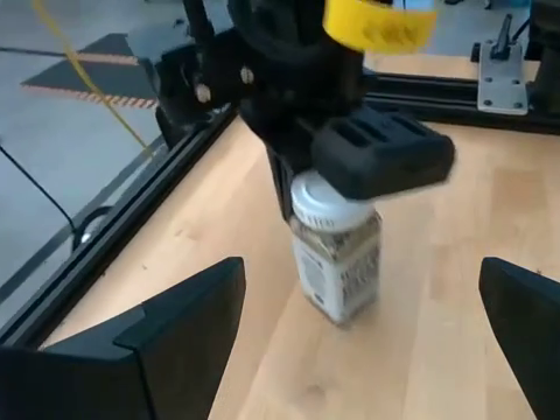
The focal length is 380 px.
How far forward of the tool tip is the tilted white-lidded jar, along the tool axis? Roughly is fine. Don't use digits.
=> ninety-five millimetres
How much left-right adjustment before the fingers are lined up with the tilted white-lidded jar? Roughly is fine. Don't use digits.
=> left: five millimetres
